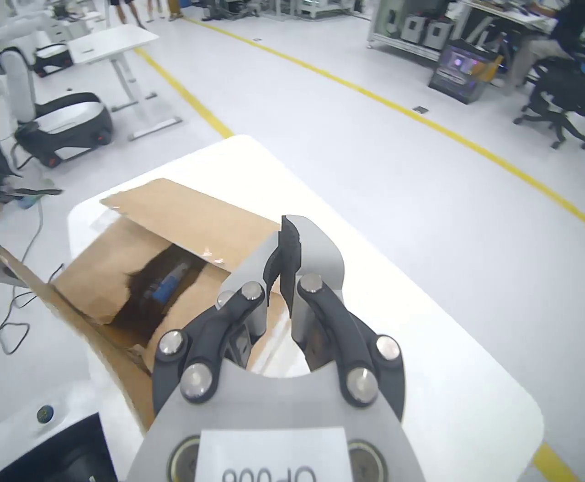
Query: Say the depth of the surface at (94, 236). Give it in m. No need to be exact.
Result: 0.5
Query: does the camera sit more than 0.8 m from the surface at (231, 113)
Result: Yes.
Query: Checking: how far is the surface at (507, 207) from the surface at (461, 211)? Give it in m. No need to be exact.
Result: 0.3
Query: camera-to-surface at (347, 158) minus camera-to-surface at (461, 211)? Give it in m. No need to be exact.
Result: 0.3
